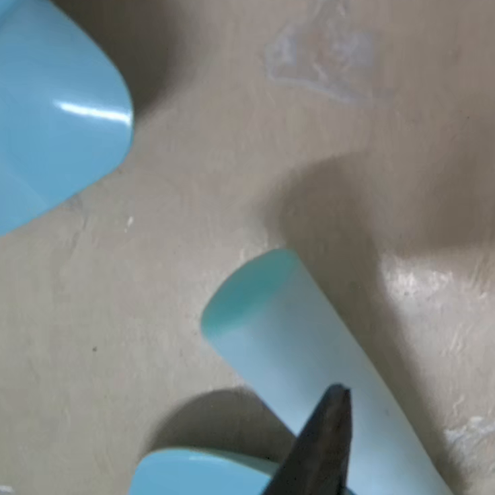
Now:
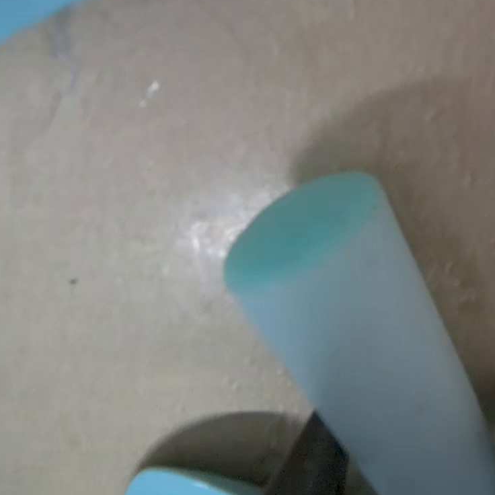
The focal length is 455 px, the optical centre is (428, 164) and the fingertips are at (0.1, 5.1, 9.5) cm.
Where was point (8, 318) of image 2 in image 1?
[55, 381]
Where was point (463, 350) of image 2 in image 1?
[368, 353]
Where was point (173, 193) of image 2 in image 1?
[149, 282]
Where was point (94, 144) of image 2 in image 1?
[100, 258]
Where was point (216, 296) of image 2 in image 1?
[184, 346]
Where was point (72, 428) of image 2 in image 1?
[102, 458]
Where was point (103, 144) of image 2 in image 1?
[105, 258]
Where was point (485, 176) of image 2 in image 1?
[332, 244]
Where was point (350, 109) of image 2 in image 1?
[245, 216]
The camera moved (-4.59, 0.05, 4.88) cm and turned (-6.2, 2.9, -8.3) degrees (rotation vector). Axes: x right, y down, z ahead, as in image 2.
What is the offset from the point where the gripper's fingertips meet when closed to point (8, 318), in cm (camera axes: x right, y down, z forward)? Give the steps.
Same point in image 1: (55, 381)
Lens distortion: small, but non-square pixels can throw off triangulation
Depth ≈ 9.8 cm
Right of the camera ≈ -9.1 cm
Down from the camera ≈ 3.1 cm
From the fingertips = (right, down, depth) − fingertips = (-9.1, 3.1, 9.8) − (0.1, 5.1, 9.5) = (-9.2, -2.0, 0.3) cm
Between the fingers? no
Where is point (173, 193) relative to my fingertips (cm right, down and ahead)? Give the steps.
Same point in image 1: (149, 282)
Lens distortion: small
Without the rotation = (149, 282) rotated by (6.2, -2.9, 8.3) degrees = (111, 190)
Disparity in x = 111 − 173 = -62 px
Pixels from centre = 111 − 428 = -317 px
Depth = (focal length × move right − pixels from centre × move ahead) / disparity = (455 × (-4.59) − (-317) × 4.88) / (-62) = (-2088.45 − (-1546.96)) / (-62) = -541.49 / (-62) = 8.7 cm
Right of the camera = (x − centre x) × depth / focal length = (173 − 428) × 8.7 / 455 = -4.9 cm
Down from the camera = (y − centre y) × depth / focal length = (193 − 164) × 8.7 / 455 = 0.6 cm
From the fingertips = (right, down, depth) − fingertips = (-4.9, 0.6, 8.7) − (0.1, 5.1, 9.5) = (-5.0, -4.5, -0.8) cm
Between the fingers? no
